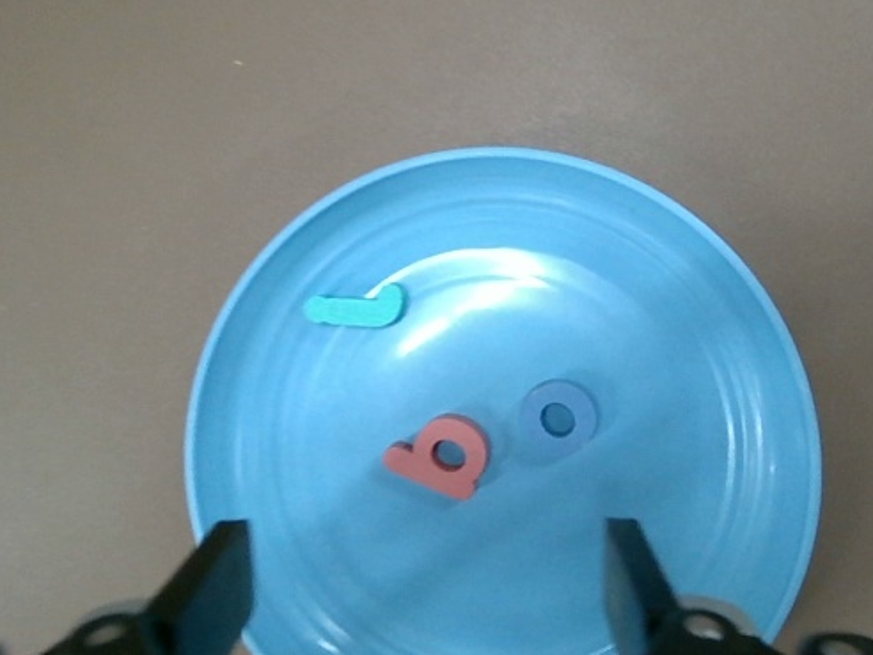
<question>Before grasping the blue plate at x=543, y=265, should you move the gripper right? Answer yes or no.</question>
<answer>Yes.</answer>
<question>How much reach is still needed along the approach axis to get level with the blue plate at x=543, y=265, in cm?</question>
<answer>7.2</answer>
